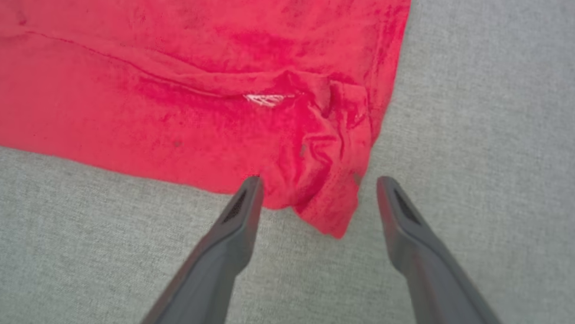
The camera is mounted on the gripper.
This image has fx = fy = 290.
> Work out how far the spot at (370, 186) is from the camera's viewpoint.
16.7 centimeters.
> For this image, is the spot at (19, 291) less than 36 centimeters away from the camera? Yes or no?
Yes.
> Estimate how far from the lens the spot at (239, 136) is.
16.9 centimeters.
